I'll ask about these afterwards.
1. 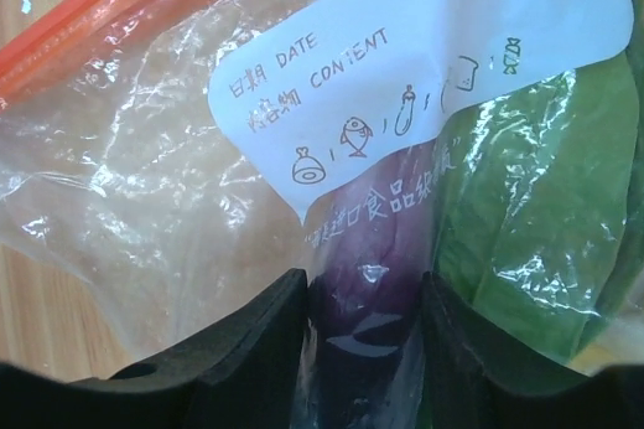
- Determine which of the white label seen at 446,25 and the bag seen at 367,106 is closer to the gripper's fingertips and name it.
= bag
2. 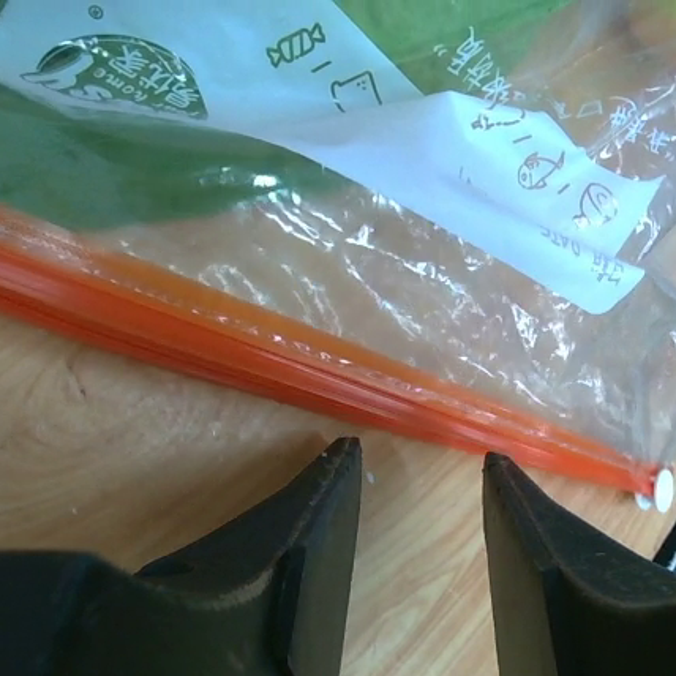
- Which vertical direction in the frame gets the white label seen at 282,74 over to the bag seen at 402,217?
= down
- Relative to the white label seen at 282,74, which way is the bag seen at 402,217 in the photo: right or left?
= right
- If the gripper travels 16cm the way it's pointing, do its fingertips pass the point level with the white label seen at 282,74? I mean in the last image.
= yep
